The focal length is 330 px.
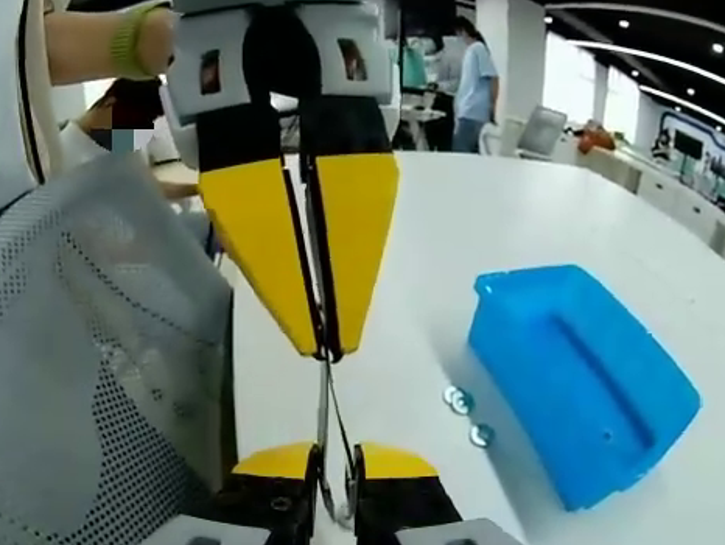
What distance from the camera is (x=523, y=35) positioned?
2.588 meters

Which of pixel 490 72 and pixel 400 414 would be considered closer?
pixel 400 414

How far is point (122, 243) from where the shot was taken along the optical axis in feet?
0.577

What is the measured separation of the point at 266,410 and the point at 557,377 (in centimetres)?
20.5

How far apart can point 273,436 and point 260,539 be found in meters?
0.131

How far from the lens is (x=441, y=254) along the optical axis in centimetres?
35.0

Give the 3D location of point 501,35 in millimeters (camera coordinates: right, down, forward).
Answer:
(1557, -2531, 2612)

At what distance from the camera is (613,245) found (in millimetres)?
423

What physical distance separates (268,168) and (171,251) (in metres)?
0.194

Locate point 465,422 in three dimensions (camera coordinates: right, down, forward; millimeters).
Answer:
(65, 91, 180)

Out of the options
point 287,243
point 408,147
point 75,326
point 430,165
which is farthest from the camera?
point 408,147

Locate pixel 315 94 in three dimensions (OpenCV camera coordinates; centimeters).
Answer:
(-1.2, -5.0, 8.2)

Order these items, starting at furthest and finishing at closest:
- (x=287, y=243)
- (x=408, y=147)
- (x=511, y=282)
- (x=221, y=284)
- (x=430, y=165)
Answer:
(x=408, y=147)
(x=430, y=165)
(x=221, y=284)
(x=511, y=282)
(x=287, y=243)

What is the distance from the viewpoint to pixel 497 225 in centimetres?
42.8

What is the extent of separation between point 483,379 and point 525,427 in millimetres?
48

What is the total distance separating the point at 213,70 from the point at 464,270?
0.294 m

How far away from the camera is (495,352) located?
0.204 meters

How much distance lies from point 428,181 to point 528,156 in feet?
5.625

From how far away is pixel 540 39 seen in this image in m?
2.651

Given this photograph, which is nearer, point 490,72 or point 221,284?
point 221,284

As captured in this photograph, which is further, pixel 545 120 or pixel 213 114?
pixel 545 120

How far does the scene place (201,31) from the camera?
8.0 cm

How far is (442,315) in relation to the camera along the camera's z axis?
26.4 cm
